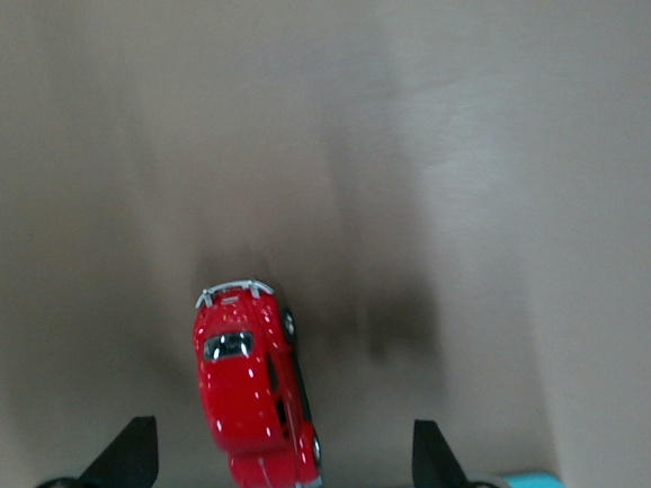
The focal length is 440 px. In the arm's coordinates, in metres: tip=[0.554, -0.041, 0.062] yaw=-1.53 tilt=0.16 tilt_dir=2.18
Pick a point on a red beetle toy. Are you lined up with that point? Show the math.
Red beetle toy: at (255, 389)
Where the gripper would land: (305, 385)
Offset right in the picture ≈ -0.017 m
Offset up in the picture ≈ 0.009 m
Picture right, in the arm's axes = (cos(yaw), sin(yaw)) = (cos(-1.53), sin(-1.53)) = (0.041, -0.999)
Picture up, in the arm's axes = (-sin(yaw), cos(yaw)) = (0.999, 0.041)
Move = offset right · picture right + offset up · picture up = -0.017 · (0.041, -0.999) + 0.009 · (0.999, 0.041) = (0.008, 0.017) m
Goal = tip + move = (0.554, -0.041) + (0.008, 0.017) = (0.562, -0.024) m
Length of the move = √(0.008² + 0.017²) = 0.019 m
Lined up (within 0.02 m)? 0.019 < 0.02, so yes
